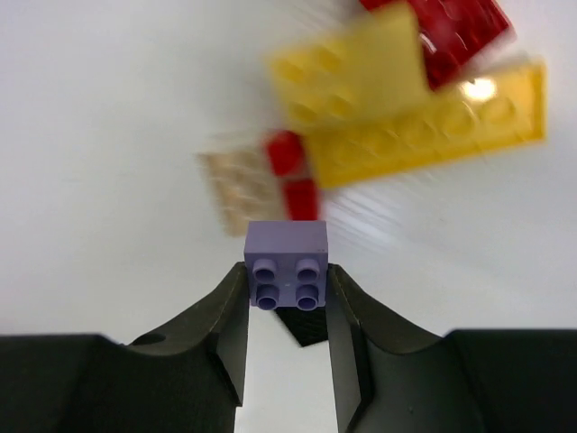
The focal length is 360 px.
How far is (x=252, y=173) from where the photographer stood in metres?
0.159

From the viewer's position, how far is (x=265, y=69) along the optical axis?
0.514ft

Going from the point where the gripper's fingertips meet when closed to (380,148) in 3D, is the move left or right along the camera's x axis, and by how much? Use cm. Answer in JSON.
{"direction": "right", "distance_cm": 4.0}

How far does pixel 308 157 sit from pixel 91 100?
114mm

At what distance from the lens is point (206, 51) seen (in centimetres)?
15.7

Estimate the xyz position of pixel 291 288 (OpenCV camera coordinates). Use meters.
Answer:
(-0.001, 0.026, 0.137)

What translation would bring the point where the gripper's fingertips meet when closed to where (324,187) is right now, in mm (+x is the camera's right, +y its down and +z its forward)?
(16, -37, 16)

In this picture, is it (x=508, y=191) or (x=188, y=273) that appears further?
(x=188, y=273)

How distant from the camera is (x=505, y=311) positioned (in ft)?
0.649

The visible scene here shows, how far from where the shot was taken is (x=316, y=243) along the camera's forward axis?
0.134 metres

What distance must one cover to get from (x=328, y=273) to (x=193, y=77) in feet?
0.359

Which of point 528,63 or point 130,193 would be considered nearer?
point 528,63

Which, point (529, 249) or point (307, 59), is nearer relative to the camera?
point (307, 59)

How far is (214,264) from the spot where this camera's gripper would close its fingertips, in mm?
84

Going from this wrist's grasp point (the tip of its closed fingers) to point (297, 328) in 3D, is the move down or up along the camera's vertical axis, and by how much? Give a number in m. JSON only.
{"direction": "down", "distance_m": 0.048}

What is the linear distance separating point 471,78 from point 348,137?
0.052m

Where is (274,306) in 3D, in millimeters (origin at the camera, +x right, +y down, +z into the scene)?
(-8, 34, 140)

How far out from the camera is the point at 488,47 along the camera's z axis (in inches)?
4.87

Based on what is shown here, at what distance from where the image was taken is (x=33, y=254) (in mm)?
242

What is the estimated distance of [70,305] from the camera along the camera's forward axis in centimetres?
26.3

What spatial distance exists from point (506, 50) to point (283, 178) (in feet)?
0.353

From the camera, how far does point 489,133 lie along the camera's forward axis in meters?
0.143

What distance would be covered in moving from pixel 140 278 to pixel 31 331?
0.449 ft

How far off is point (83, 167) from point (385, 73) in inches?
6.73

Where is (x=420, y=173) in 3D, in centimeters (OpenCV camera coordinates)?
(5.9, -2.2, 16.8)

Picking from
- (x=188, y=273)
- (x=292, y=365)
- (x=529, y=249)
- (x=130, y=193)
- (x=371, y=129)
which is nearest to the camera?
(x=371, y=129)

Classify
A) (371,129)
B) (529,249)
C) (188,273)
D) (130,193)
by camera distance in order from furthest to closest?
(188,273) → (130,193) → (529,249) → (371,129)
